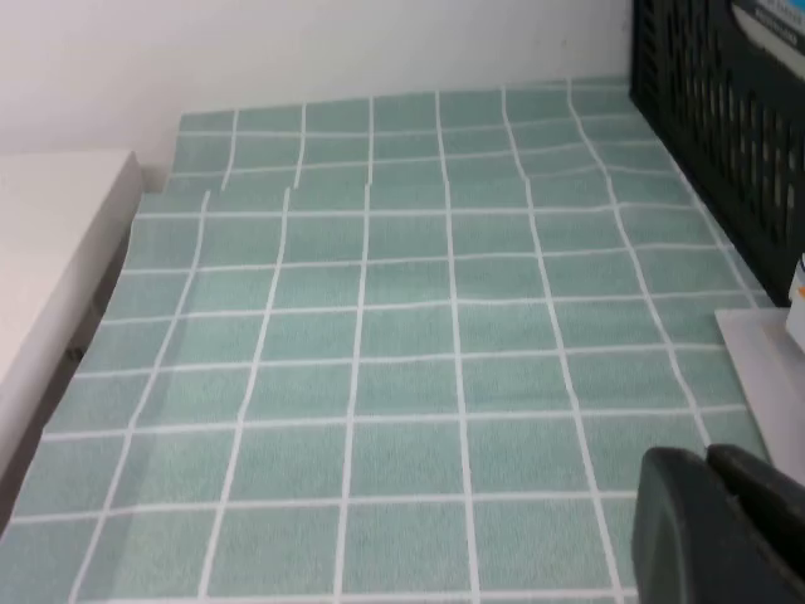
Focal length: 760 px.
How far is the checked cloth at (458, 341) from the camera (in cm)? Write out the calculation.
Real span ≈ 30.7 cm
Edge pixels: (93, 341), (721, 341)
Apparent span = 721 - 93 = 628 px
Distance from the camera = focal length × real span / apparent span = 760 × 30.7 / 628 = 37.2 cm
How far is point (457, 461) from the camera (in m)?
0.317
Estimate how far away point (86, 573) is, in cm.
28.8
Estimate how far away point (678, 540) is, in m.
0.092
